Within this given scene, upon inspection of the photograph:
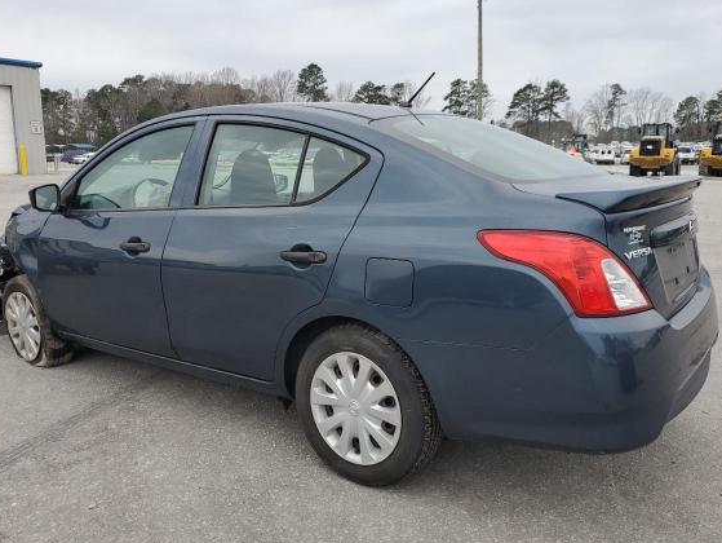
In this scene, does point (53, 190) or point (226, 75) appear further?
point (226, 75)

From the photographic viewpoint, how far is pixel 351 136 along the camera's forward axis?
9.03 ft

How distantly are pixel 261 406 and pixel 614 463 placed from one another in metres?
1.82

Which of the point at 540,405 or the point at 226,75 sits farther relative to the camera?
the point at 226,75

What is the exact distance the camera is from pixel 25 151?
3146cm

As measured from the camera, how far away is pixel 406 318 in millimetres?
2416

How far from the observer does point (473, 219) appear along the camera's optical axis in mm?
2351

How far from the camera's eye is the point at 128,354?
11.7 ft

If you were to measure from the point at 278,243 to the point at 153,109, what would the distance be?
65491 millimetres

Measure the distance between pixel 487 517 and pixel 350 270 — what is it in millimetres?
1105

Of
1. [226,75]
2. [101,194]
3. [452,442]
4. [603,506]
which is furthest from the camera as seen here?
[226,75]

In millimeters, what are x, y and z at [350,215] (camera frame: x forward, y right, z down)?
(2623, -43, -231)

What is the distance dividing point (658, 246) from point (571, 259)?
18.8 inches

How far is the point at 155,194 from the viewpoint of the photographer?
3.40 metres

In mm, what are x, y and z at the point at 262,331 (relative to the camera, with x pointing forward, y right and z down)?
(2874, -442, 270)

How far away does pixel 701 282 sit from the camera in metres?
2.87

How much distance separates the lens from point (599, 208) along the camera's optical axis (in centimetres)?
222

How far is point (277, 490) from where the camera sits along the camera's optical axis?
8.88 ft

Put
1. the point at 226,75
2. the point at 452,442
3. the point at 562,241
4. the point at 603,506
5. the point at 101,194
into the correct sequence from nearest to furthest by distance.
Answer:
the point at 562,241, the point at 603,506, the point at 452,442, the point at 101,194, the point at 226,75

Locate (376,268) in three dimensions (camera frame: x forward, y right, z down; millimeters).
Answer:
(2477, 60, -13)

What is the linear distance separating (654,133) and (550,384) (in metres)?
33.5

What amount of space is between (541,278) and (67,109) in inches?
3396

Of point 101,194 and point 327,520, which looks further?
point 101,194
